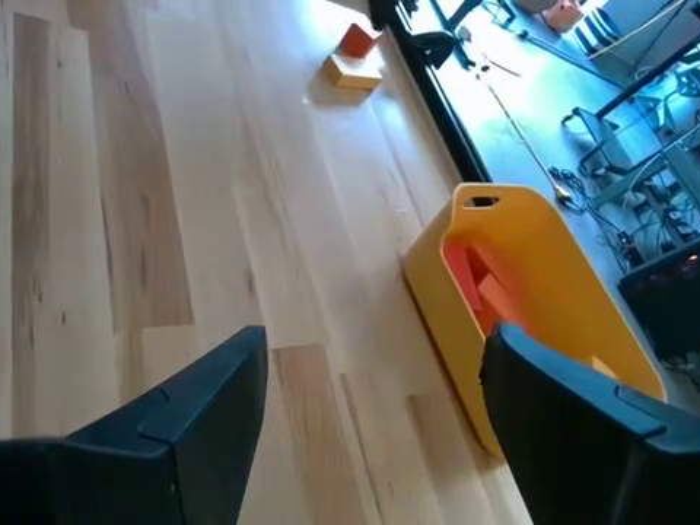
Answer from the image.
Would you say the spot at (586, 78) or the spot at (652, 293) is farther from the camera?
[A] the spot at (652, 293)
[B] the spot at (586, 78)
[B] the spot at (586, 78)
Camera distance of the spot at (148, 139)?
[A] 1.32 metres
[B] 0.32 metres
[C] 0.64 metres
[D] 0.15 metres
[B] 0.32 metres
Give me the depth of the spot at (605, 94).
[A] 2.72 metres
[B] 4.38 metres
[B] 4.38 metres
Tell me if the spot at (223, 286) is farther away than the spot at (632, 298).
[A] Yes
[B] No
[B] No
